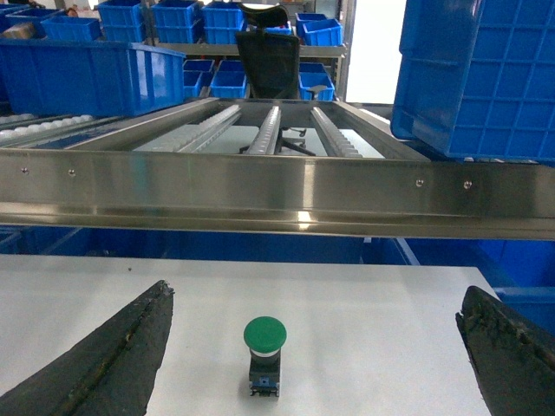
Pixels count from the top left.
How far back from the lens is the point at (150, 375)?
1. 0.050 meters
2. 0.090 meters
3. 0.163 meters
2. 0.090 meters
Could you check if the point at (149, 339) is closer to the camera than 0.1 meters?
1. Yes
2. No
1. Yes
